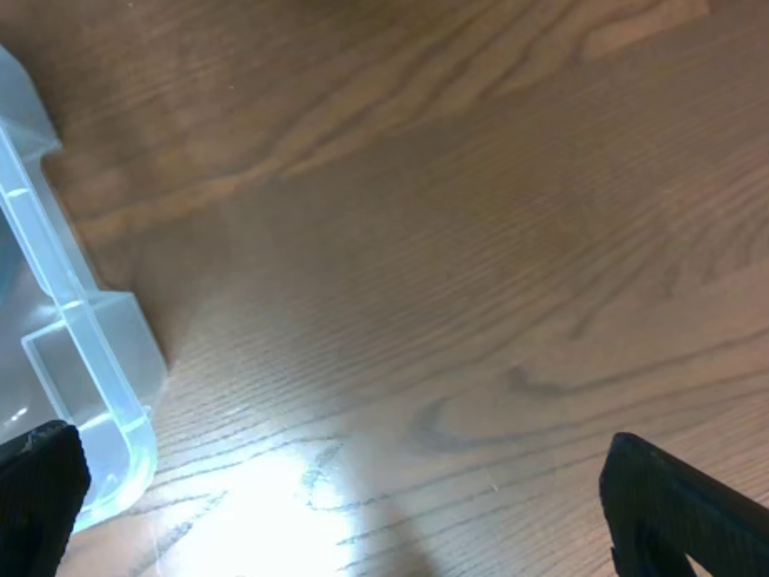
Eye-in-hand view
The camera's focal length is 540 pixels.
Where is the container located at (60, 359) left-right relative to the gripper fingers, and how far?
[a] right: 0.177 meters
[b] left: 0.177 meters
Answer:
b
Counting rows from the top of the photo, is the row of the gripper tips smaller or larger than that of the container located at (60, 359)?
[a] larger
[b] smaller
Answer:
a
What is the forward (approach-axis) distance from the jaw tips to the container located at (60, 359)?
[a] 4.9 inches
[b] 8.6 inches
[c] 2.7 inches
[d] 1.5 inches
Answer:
b
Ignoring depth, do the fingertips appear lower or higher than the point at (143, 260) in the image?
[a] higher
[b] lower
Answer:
b
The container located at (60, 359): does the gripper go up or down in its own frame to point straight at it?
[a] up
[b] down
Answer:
b
